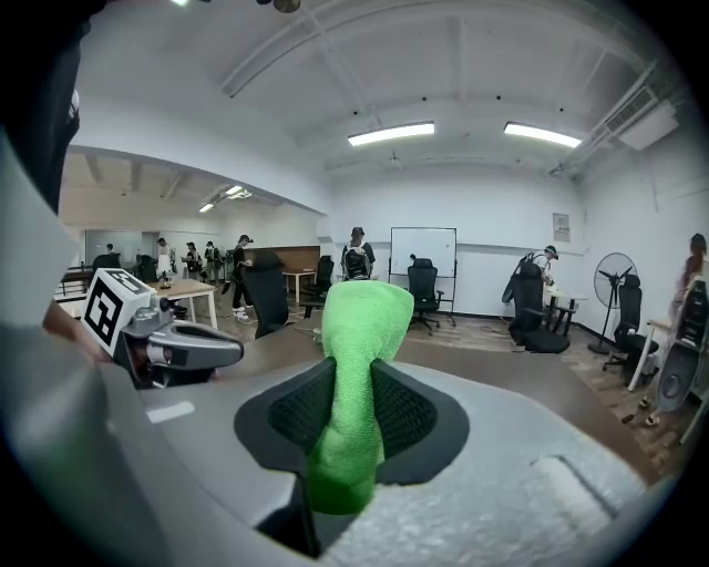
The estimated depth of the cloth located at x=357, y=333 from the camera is 0.10 meters.
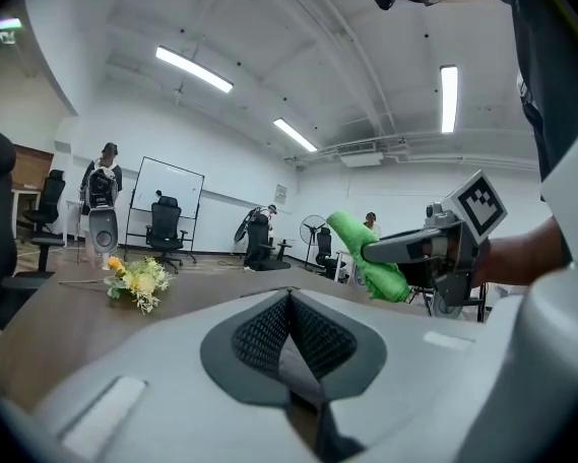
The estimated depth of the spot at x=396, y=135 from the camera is 2.04 meters.
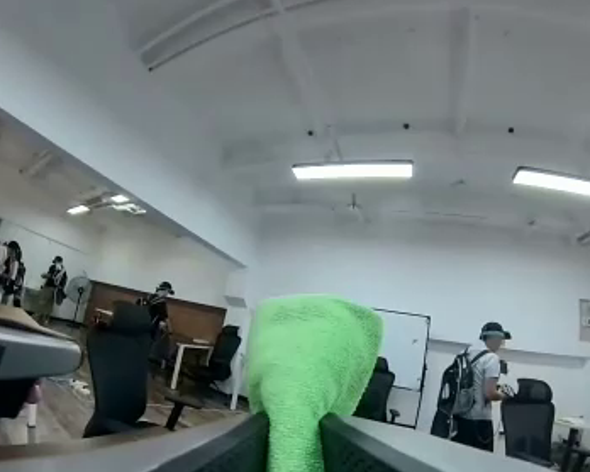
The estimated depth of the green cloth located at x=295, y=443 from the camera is 0.07 meters.
